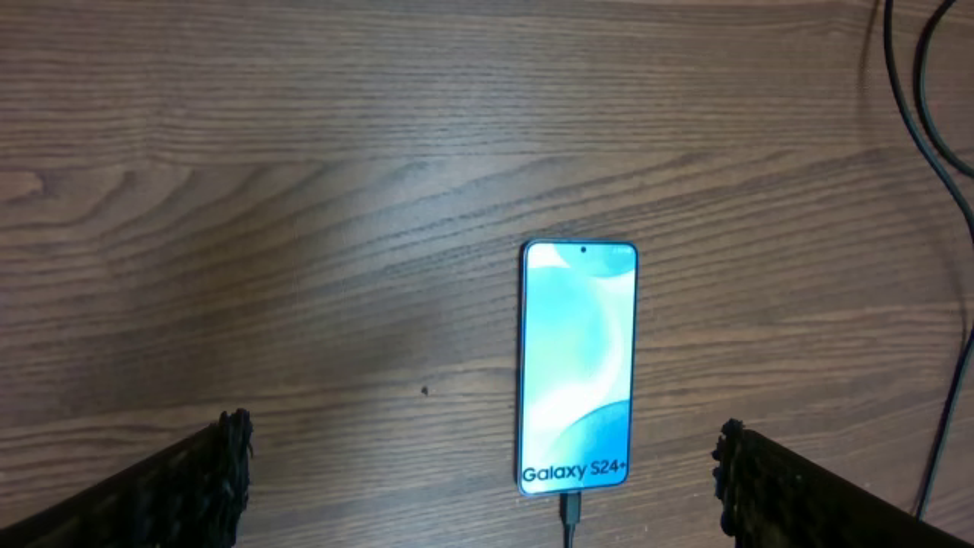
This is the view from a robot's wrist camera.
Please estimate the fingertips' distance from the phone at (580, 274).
0.218 metres
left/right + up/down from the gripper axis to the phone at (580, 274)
right by 0.057 metres, down by 0.061 metres
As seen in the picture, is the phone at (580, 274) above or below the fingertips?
above
